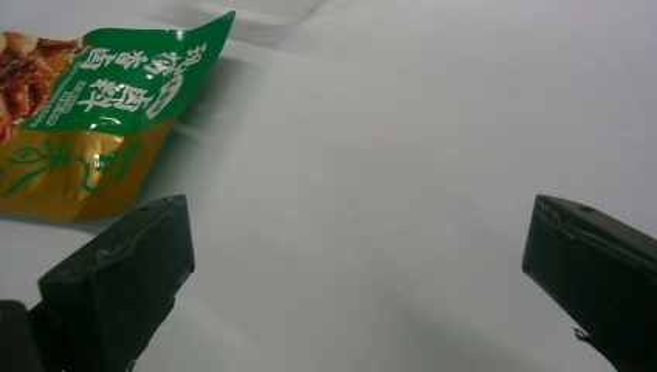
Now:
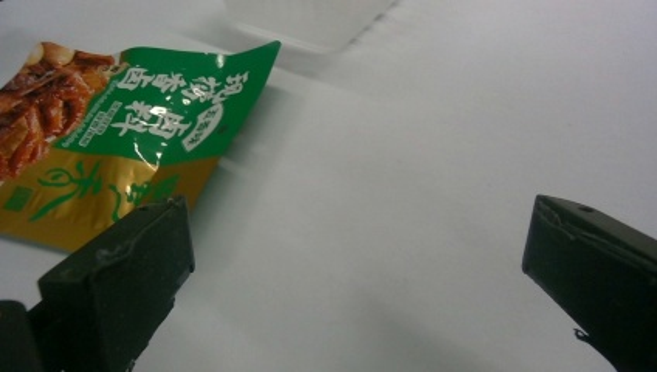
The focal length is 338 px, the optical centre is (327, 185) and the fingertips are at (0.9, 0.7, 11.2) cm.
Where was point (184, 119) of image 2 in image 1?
[148, 93]
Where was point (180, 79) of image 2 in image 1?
[142, 56]
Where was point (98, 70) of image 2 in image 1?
[61, 54]
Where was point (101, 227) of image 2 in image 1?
[72, 195]
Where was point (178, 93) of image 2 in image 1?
[141, 69]
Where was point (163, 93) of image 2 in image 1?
[126, 70]
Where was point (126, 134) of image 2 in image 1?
[91, 110]
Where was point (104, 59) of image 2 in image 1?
[68, 44]
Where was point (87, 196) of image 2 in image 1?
[57, 169]
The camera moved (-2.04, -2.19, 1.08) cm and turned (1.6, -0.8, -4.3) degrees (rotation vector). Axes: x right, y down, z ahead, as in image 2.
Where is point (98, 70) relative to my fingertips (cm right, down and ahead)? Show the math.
In image 1: (61, 54)
Lens distortion: small
Without the rotation = (61, 54) rotated by (-1.6, 0.8, 4.3) degrees = (81, 47)
Shift in y = 47 - 70 = -23 px
Pixels from centre = 47 - 185 = -138 px
Depth = (focal length · move down - pixels from centre · move ahead) / shift = (338 · (-2.19) - (-138) · 1.08) / (-23) = (-740.22 - (-149.04)) / (-23) = -591.18 / (-23) = 25.7 cm
Right of the camera ≈ -17.7 cm
Down from the camera ≈ -8.9 cm
From the fingertips = (right, down, depth) - fingertips = (-17.7, -8.9, 25.7) - (0.9, 0.7, 11.2) = (-18.6, -9.6, 14.5) cm
Between the fingers? no
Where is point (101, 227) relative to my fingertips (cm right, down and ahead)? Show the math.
In image 1: (72, 195)
Lens distortion: small
Without the rotation = (72, 195) rotated by (-1.6, 0.8, 4.3) degrees = (79, 186)
Shift in y = 186 - 227 = -41 px
Pixels from centre = 186 - 185 = 1 px
Depth = (focal length · move down - pixels from centre · move ahead) / shift = (338 · (-2.19) - 1 · 1.08) / (-41) = (-740.22 - 1.08) / (-41) = -741.3 / (-41) = 18.1 cm
Right of the camera ≈ -12.3 cm
Down from the camera ≈ 2.2 cm
From the fingertips = (right, down, depth) - fingertips = (-12.3, 2.2, 18.1) - (0.9, 0.7, 11.2) = (-13.2, 1.5, 6.9) cm
Between the fingers? no
